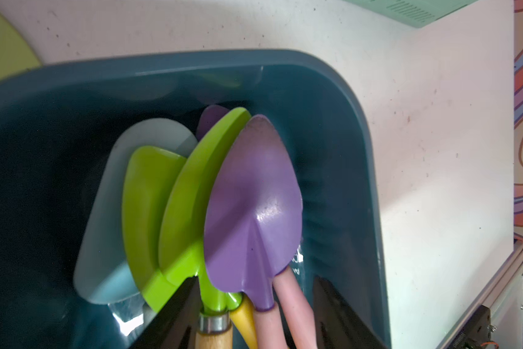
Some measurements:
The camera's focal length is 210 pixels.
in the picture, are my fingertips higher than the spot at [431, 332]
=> Yes.
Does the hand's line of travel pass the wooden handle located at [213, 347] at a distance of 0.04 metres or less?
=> no
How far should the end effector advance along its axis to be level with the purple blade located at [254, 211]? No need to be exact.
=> About 4 centimetres.
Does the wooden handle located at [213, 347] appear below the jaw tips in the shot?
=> Yes.
